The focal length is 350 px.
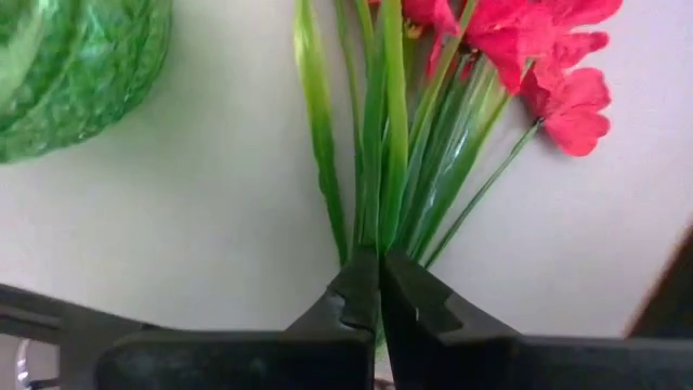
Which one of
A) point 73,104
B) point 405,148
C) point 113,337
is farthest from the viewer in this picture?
point 113,337

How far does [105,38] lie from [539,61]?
0.376ft

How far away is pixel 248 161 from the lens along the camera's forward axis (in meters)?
0.12

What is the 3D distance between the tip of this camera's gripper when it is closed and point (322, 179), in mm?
32

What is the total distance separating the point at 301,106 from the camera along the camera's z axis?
0.372 feet

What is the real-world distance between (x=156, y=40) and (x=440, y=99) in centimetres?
7.9

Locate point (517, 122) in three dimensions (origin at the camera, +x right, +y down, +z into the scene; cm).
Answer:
(5.8, -2.5, 12.0)

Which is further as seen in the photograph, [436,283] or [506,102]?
[506,102]

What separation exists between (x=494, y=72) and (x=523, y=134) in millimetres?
25

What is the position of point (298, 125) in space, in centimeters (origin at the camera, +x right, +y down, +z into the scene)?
(-1.6, -2.4, 11.5)

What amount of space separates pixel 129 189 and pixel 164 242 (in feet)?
0.07

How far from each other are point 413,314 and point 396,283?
12 millimetres

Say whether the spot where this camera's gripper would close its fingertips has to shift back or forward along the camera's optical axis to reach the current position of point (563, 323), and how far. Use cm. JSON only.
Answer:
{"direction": "forward", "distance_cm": 3.3}

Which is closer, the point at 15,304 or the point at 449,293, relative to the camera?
the point at 449,293

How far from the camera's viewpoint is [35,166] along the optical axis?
0.11m

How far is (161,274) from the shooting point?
0.12 meters

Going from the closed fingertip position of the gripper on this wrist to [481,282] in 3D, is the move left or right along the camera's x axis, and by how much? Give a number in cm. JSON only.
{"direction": "right", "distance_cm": 4.1}

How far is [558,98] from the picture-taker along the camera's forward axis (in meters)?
0.11

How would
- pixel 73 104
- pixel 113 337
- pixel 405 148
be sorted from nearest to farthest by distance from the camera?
pixel 73 104 → pixel 405 148 → pixel 113 337

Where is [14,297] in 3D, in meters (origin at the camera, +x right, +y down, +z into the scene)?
(-0.116, 0.035, 0.121)

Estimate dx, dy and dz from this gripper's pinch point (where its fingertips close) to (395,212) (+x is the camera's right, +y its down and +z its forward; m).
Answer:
(0.005, -0.013, 0.002)

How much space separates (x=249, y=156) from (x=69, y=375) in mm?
110

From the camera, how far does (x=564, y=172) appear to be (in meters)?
0.13

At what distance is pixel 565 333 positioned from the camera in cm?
14.4

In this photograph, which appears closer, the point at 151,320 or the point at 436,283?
the point at 436,283

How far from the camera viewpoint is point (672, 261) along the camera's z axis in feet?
0.46

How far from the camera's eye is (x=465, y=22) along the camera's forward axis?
4.03 inches
